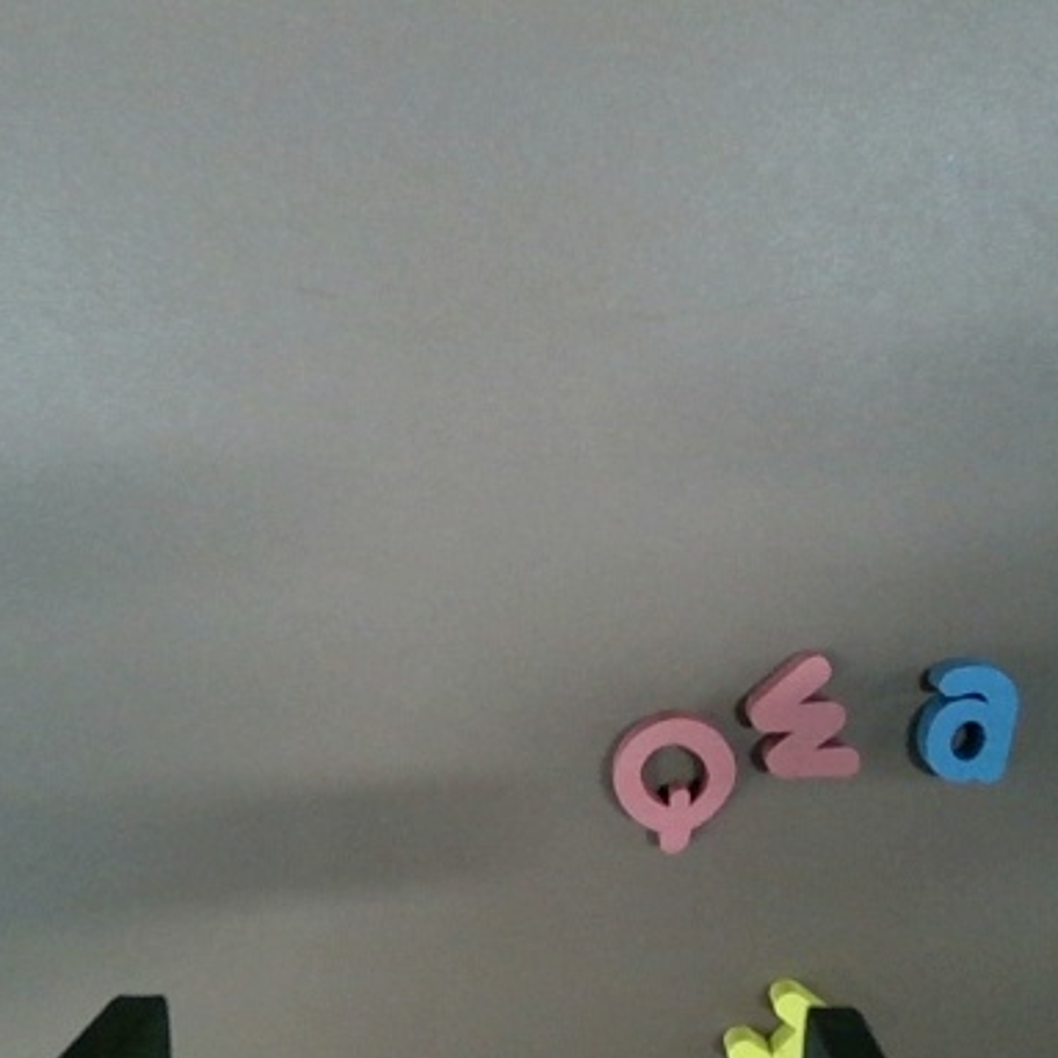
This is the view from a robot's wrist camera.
Tell me how far into the scene the pink Q-shaped letter at (672, 813) sits, measured from the camera.
about 290 mm

Grasp planning: width of the pink Q-shaped letter at (672, 813)?
about 34 mm

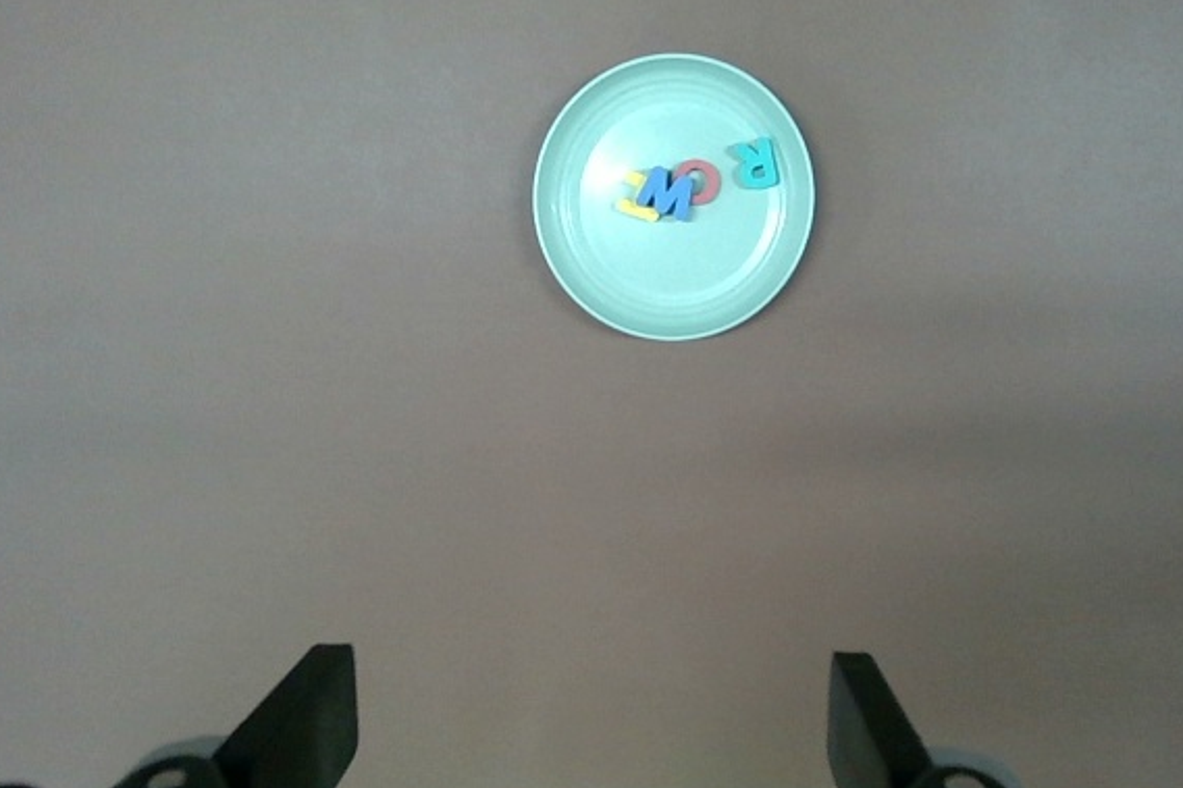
Tell me how far into the scene the green plate at (672, 269) sits, measured from the camera.
about 600 mm

Grasp planning: width of the green plate at (672, 269)?
about 199 mm

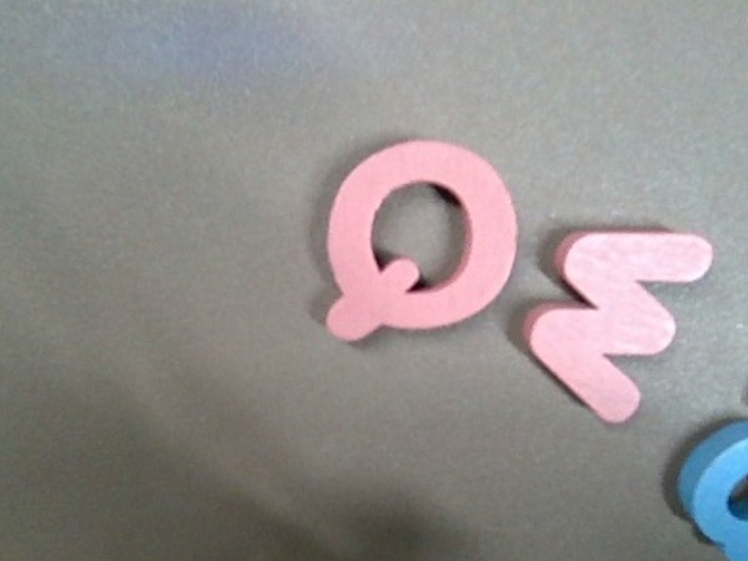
Tell me how far into the scene the pink Q-shaped letter at (379, 297) sits, measured from the camera.
about 129 mm

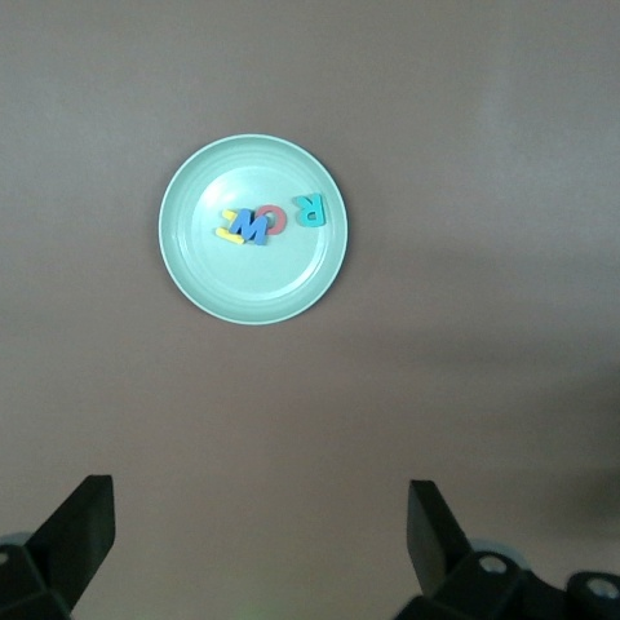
Tell me how far into the scene the green plate sits, measured from the camera.
about 559 mm

